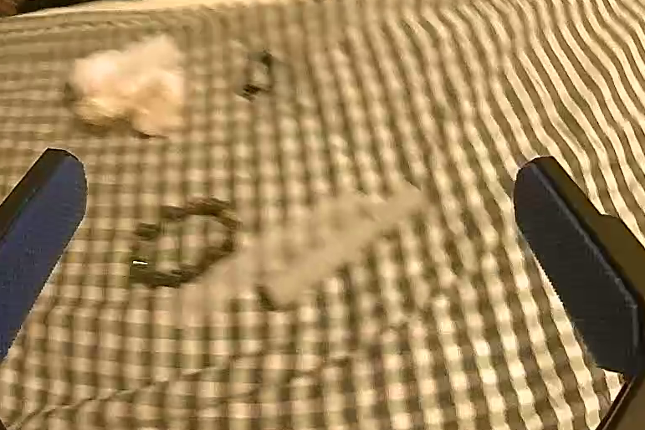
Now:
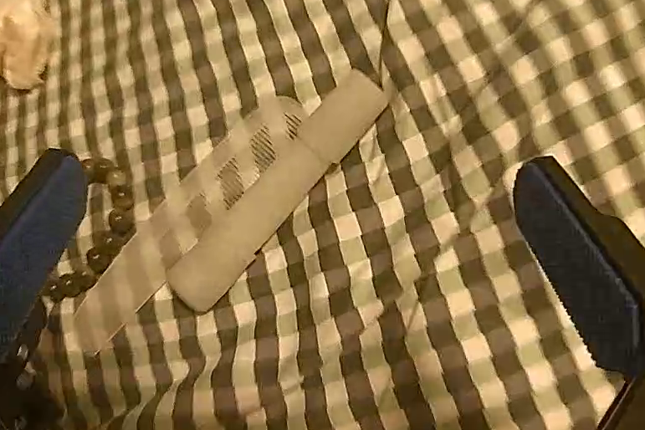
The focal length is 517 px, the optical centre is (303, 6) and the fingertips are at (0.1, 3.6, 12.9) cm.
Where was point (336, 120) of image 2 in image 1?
[394, 210]
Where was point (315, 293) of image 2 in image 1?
[359, 305]
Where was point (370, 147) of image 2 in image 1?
[404, 229]
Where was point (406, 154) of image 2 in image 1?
[428, 237]
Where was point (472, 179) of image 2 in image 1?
[466, 257]
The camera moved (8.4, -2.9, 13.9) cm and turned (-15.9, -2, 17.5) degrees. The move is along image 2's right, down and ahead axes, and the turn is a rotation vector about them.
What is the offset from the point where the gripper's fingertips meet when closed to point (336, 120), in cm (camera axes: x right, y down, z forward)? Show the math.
Same point in image 1: (394, 210)
Lens distortion: too large to triangulate
Estimated depth ≈ 21.4 cm
Right of the camera = (x − centre x) × depth / focal length = (336 − 303) × 21.4 / 517 = 1.4 cm
Down from the camera = (y − centre y) × depth / focal length = (120 − 6) × 21.4 / 517 = 4.7 cm
From the fingertips = (right, down, depth) − fingertips = (1.4, 4.7, 21.4) − (0.1, 3.6, 12.9) = (1.3, 1.1, 8.5) cm
Between the fingers? no
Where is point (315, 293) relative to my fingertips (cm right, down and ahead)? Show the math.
Same point in image 1: (359, 305)
Lens distortion: too large to triangulate
Estimated depth ≈ 18.2 cm
Right of the camera ≈ 0.5 cm
Down from the camera ≈ 11.4 cm
From the fingertips = (right, down, depth) − fingertips = (0.5, 11.4, 18.2) − (0.1, 3.6, 12.9) = (0.4, 7.8, 5.3) cm
Between the fingers? no
